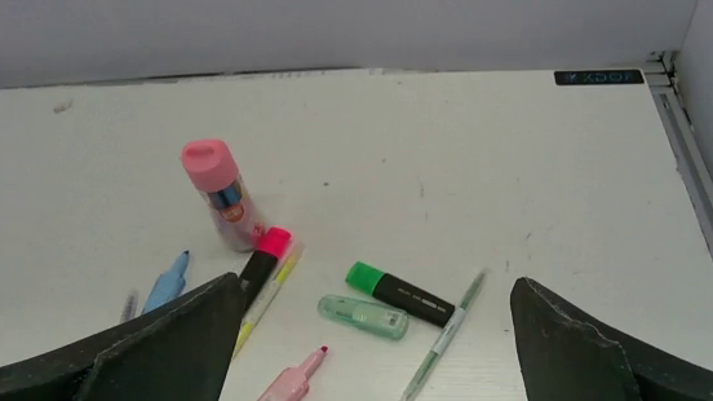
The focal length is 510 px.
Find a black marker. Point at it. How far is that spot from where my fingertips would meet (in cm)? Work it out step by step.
Where the fingertips would meet: at (375, 289), depth ~ 14.9 cm
Black marker: at (368, 280), depth ~ 47.1 cm
Ahead = object depth - fingertip depth = 47.1 - 14.9 = 32.2 cm
Right of the fingertips ~ -2.0 cm
Down from the fingertips ~ 2.7 cm
Distance = sqrt(ahead**2 + right**2 + down**2) = sqrt(32.2**2 + (-2.0)**2 + 2.7**2) = 32.4 cm
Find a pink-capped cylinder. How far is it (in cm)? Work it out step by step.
Pixel: (208, 161)
Opposite edges: (207, 202), (243, 185)
Span in the image = sqrt((243 - 207)**2 + (202 - 185)**2) = 40 px
Real span ~ 3.7 cm
Distance = focal length * real span / span in the image = 510 * 3.7 / 40 = 47.2 cm
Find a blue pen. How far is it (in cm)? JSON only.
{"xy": [171, 282], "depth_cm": 49.9}
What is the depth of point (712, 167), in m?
0.573
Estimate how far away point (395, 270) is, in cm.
49.4
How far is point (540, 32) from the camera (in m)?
0.679
